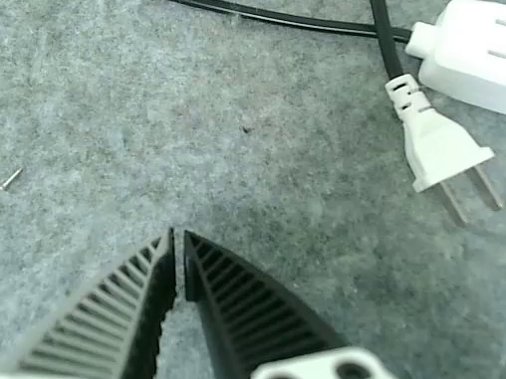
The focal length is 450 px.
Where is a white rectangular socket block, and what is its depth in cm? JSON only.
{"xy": [480, 49], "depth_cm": 14.2}
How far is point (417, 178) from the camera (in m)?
0.145
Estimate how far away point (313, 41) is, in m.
0.164
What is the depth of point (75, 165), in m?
0.160
